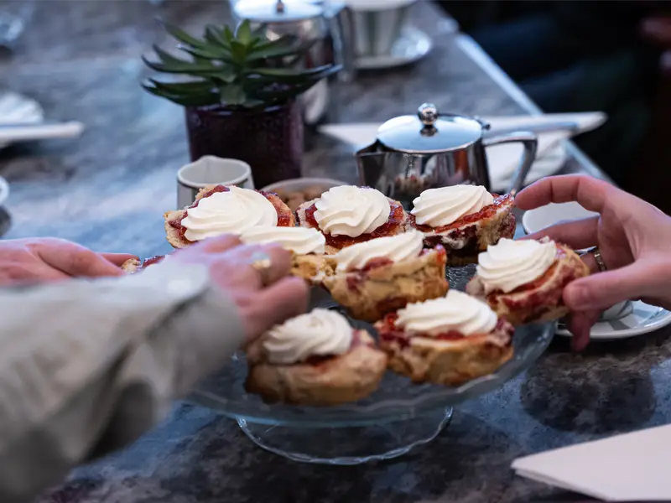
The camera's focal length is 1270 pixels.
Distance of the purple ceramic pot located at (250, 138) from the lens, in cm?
118.7
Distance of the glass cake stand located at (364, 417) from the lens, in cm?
84.6
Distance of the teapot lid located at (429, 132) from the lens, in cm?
112.3
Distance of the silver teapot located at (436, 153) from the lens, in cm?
110.1
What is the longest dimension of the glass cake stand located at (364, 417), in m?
0.249
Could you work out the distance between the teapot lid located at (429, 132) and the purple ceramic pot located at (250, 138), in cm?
17.5
